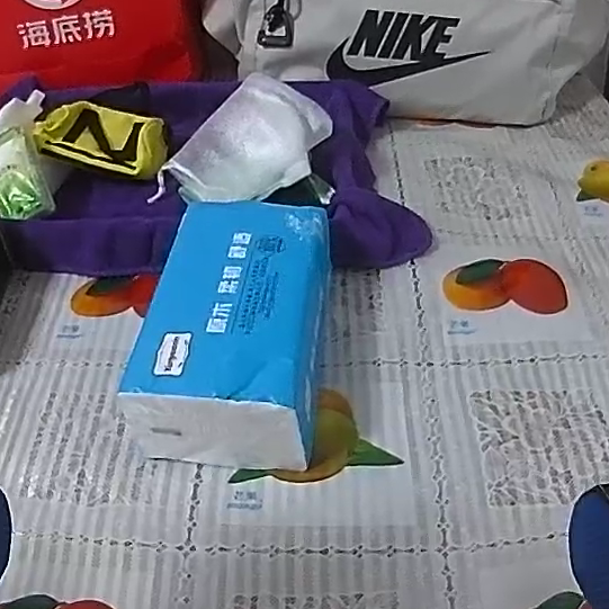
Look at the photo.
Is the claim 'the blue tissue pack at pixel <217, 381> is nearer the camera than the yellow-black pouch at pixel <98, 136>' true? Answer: yes
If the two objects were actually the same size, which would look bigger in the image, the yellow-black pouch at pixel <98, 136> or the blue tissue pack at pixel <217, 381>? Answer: the blue tissue pack
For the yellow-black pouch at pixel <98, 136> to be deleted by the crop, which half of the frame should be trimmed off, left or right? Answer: left
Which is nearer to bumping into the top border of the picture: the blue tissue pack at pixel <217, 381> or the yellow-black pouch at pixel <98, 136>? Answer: the yellow-black pouch
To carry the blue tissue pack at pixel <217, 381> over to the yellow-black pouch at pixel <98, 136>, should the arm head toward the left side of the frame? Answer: yes
